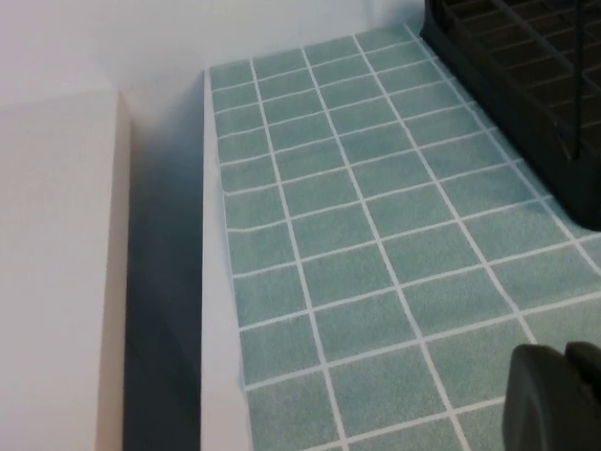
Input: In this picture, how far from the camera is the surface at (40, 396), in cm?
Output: Approximately 37.0 cm.
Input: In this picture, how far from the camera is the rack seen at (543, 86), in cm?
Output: Approximately 48.9 cm.
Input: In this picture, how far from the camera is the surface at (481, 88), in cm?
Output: Approximately 50.5 cm.
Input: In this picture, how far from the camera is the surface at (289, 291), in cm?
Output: Approximately 39.7 cm.
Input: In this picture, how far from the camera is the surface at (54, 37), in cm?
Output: Approximately 58.6 cm.
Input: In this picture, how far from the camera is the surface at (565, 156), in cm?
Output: Approximately 39.5 cm.
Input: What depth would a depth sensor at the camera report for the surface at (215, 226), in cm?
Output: Approximately 45.9 cm.
